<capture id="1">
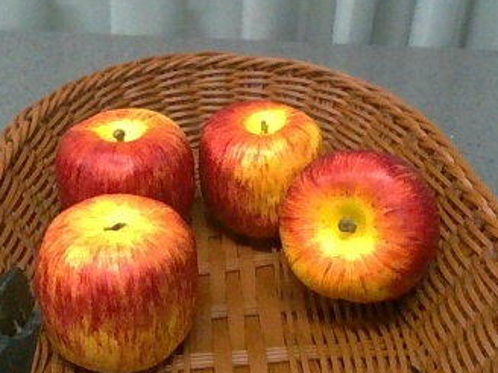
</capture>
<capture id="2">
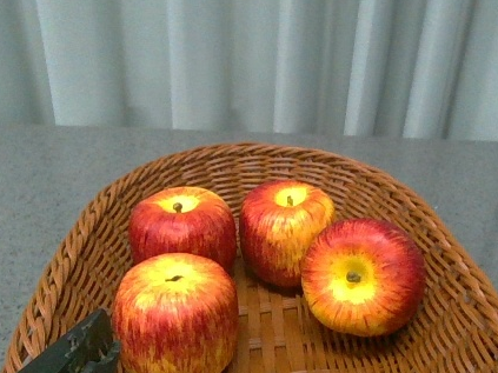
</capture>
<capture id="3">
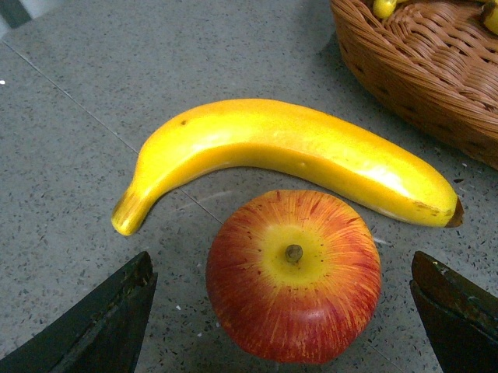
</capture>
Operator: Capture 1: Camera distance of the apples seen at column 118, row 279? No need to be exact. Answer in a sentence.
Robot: Looking through the camera, the apples seen at column 118, row 279 are about 0.23m away.
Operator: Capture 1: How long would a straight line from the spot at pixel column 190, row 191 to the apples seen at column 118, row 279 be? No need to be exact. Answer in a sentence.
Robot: A string stretched from the spot at pixel column 190, row 191 to the apples seen at column 118, row 279 would measure 0.10m.
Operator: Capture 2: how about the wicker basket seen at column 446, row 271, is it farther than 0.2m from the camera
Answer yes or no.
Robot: yes
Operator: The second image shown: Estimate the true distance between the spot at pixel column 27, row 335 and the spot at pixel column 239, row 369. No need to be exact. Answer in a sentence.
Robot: From the spot at pixel column 27, row 335 to the spot at pixel column 239, row 369 it is 0.12m.
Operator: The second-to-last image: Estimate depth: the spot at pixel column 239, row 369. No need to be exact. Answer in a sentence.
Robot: From where the picture was taken, the spot at pixel column 239, row 369 is about 0.27m away.
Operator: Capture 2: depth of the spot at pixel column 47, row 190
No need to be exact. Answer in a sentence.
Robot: The depth at the spot at pixel column 47, row 190 is 0.49m.
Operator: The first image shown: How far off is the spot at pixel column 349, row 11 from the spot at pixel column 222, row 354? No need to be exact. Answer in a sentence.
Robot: The distance of the spot at pixel column 222, row 354 from the spot at pixel column 349, row 11 is about 0.47m.
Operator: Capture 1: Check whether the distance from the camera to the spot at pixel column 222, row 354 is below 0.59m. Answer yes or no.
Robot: yes
